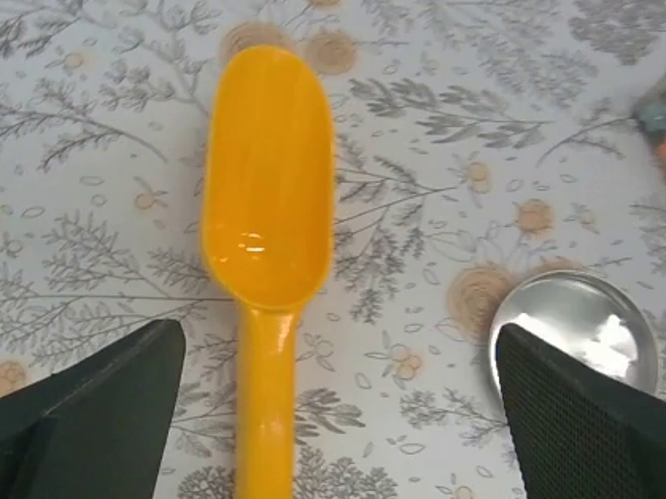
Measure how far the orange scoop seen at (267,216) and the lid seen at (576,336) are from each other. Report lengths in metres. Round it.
0.17 m

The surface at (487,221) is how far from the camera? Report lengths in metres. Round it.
0.33 m

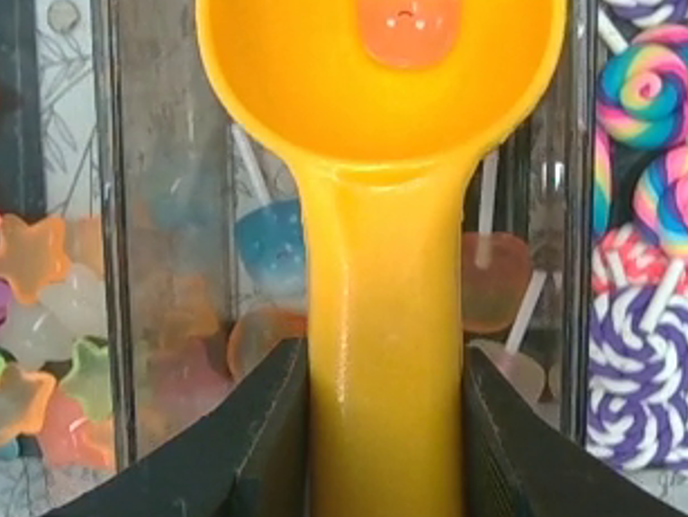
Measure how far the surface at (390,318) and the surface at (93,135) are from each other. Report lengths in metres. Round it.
0.12 m

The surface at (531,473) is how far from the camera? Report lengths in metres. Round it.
0.09 m

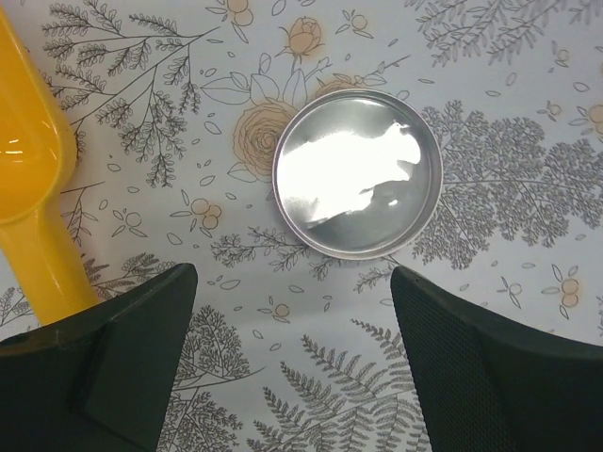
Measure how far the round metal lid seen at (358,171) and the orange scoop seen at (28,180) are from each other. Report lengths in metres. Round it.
0.16 m

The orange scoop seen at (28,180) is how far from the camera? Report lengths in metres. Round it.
0.17 m

